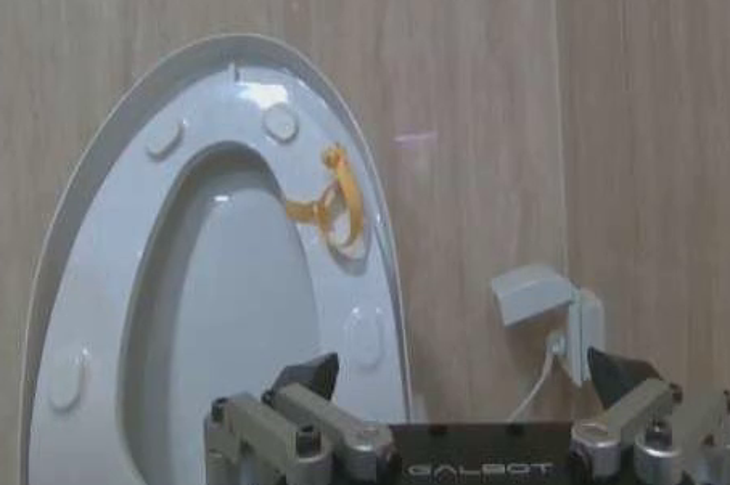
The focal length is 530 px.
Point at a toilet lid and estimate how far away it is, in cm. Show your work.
Position in the image: (188, 280)
Edge pixels: (32, 319), (399, 300)
Span in the image = sqrt((399 - 32)^2 + (319 - 300)^2) = 367 px
True span: about 36.4 cm
Distance = focal length * true span / span in the image = 530 * 36.4 / 367 = 52.6 cm
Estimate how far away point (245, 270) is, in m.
0.583
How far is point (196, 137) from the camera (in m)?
0.567
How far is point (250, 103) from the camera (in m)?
0.584
